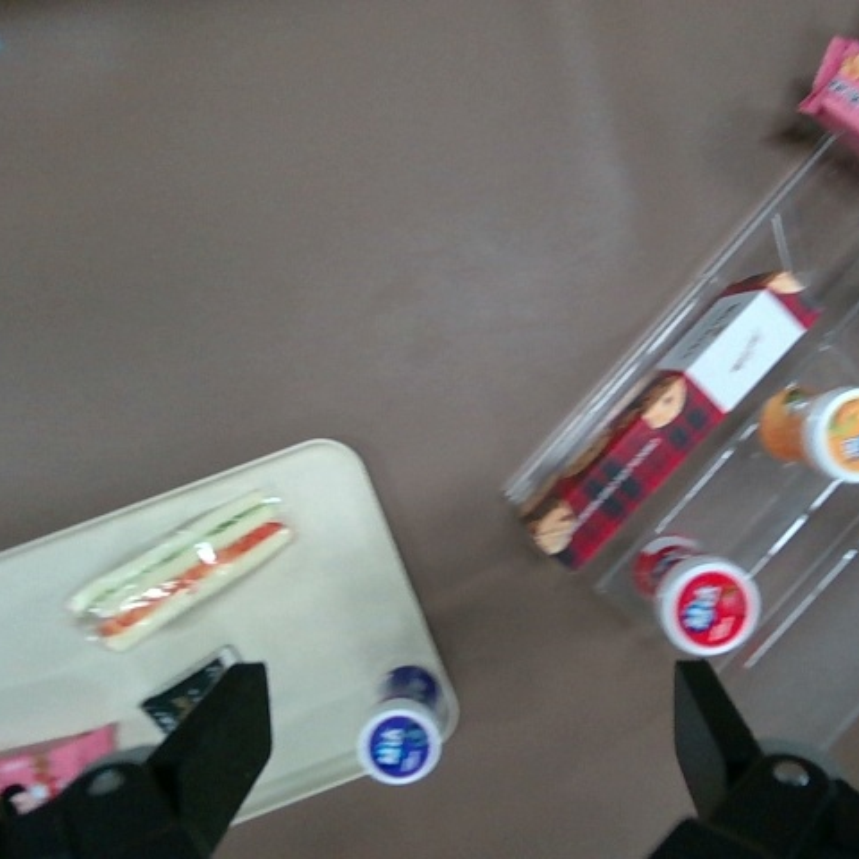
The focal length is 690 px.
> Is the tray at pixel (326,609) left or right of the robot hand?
Left
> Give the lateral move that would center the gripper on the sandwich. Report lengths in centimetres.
22.6 cm left
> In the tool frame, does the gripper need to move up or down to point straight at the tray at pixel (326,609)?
Down
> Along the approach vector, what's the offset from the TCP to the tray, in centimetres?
37.7 cm
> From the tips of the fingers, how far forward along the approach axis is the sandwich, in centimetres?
31.2 cm
